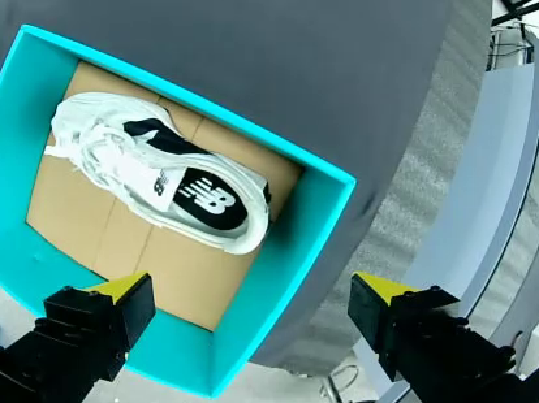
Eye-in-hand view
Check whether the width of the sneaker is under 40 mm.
no
